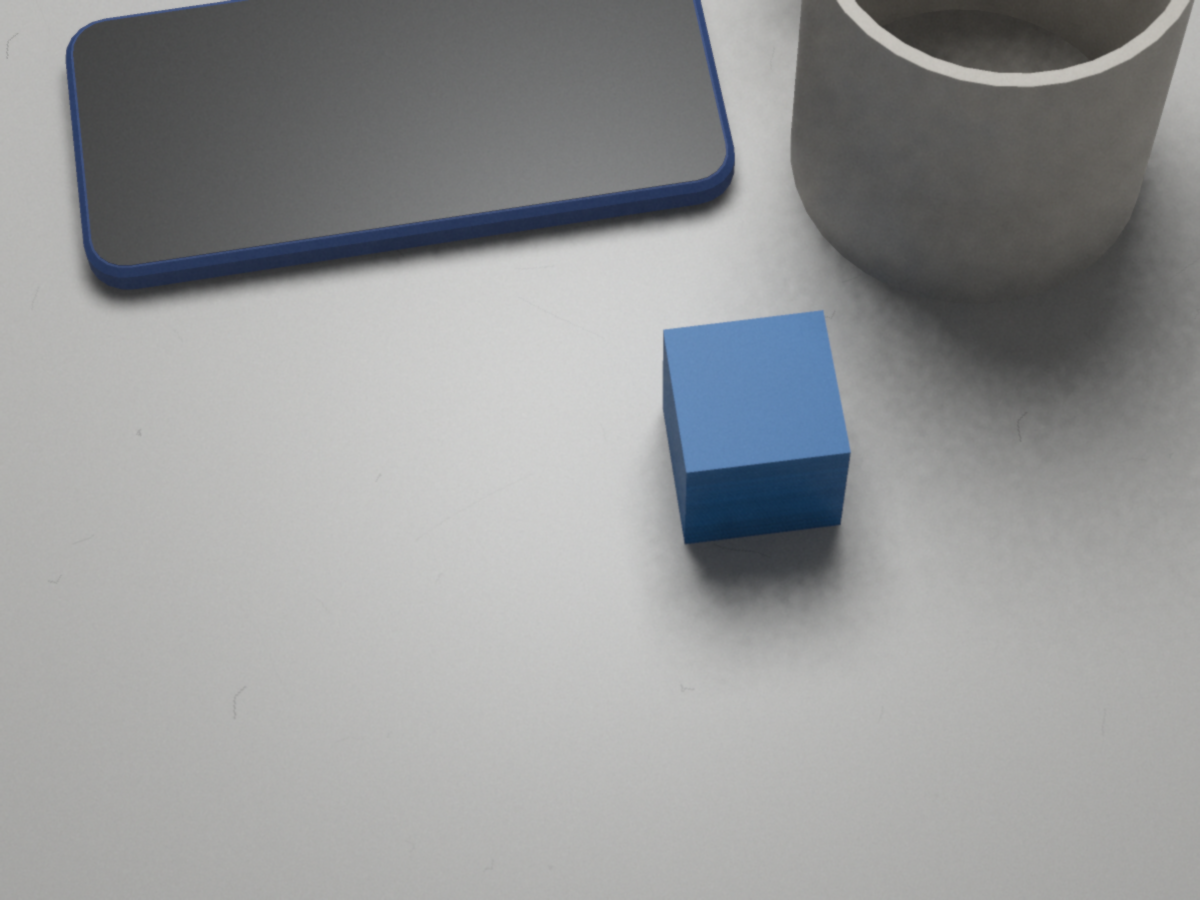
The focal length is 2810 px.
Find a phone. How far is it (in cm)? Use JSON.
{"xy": [381, 127], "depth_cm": 61.3}
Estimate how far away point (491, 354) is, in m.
0.596
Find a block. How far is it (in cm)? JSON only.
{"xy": [754, 426], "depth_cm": 55.1}
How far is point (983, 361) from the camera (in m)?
0.594
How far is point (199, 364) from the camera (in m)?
0.596
